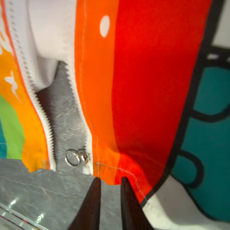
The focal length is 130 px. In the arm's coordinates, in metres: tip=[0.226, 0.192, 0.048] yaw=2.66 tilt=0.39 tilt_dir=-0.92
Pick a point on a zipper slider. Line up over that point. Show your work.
Zipper slider: at (85, 157)
Spot straight below the gripper: (119, 159)
Error right in the picture ≈ -0.037 m
Error up in the picture ≈ -0.009 m
Picture right, in the arm's axes = (cos(yaw), sin(yaw)) = (cos(2.66), sin(2.66)) = (-0.886, 0.463)
Picture up, in the arm's axes = (-sin(yaw), cos(yaw)) = (-0.463, -0.886)
Move = error right × picture right + error up × picture up = -0.037 × (-0.886, 0.463) + (-0.009) × (-0.463, -0.886) = (0.037, -0.009) m
Target = tip + move = (0.226, 0.192) + (0.037, -0.009) = (0.263, 0.183) m
Distance to move = √(0.037² + (-0.009)²) = 0.038 m
Lined up before the move (within 0.02 m)? 0.038 ≥ 0.02, so no
